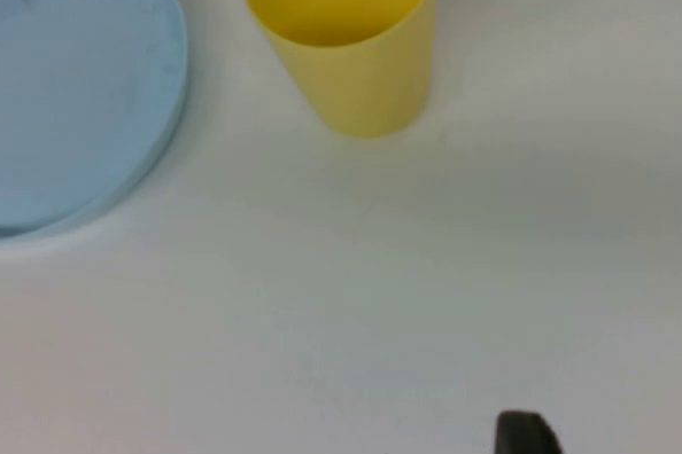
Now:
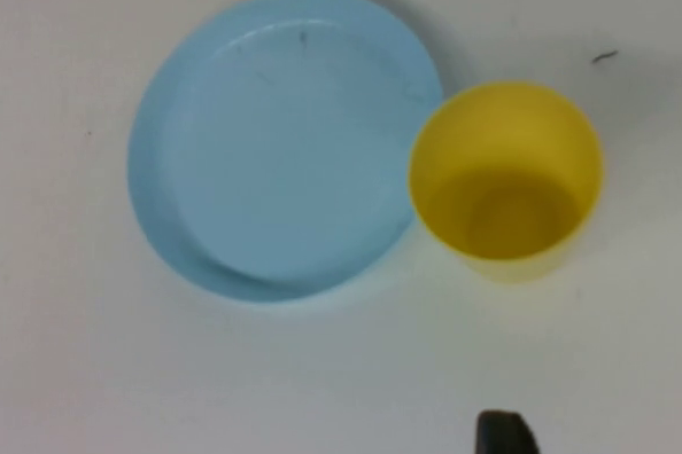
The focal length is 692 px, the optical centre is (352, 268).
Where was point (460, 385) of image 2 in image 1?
[341, 249]
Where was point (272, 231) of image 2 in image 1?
[121, 134]
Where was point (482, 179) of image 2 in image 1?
[333, 38]
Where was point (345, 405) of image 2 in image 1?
[221, 294]
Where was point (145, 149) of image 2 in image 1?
out of view
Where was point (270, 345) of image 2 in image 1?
[131, 250]
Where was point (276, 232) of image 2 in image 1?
[125, 134]
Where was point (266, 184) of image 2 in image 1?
[110, 89]
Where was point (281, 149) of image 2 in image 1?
[123, 54]
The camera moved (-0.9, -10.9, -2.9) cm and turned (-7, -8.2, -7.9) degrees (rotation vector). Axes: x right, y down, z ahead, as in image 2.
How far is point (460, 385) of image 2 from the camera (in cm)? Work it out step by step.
Match in image 1: (341, 249)
Lens distortion: small
With the camera's turn undone = (341, 249) rotated by (7, 8.2, 7.9) degrees = (449, 169)
Parallax in y = 169 - 385 = -216 px
Pixels from centre = 169 - 268 = -99 px
Depth = (focal length * move down - pixels from centre * move ahead) / parallax = (692 * (-10.9) - (-99) * (-2.9)) / (-216) = (-7542.8 - 287.1) / (-216) = -7829.9 / (-216) = 36.2 cm
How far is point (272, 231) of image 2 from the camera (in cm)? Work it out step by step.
Match in image 1: (121, 134)
Lens distortion: small
With the camera's turn undone = (121, 134) rotated by (7, 8.2, 7.9) degrees = (247, 26)
Parallax in y = 26 - 231 = -205 px
Pixels from centre = 26 - 268 = -242 px
Depth = (focal length * move down - pixels from centre * move ahead) / parallax = (692 * (-10.9) - (-242) * (-2.9)) / (-205) = (-7542.8 - 701.8) / (-205) = -8244.6 / (-205) = 40.2 cm
